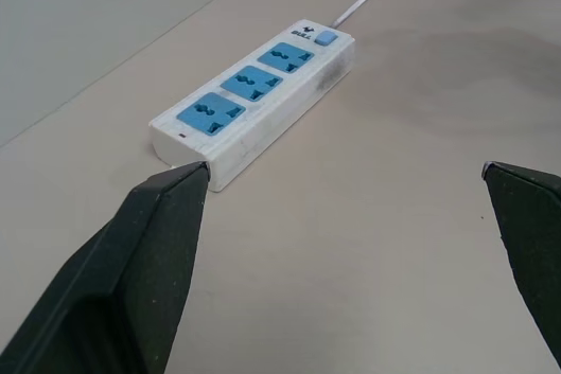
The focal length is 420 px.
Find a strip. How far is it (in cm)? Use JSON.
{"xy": [251, 102], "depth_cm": 28.1}
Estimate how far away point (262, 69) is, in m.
0.307
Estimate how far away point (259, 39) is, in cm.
38.6
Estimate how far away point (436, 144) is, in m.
0.295
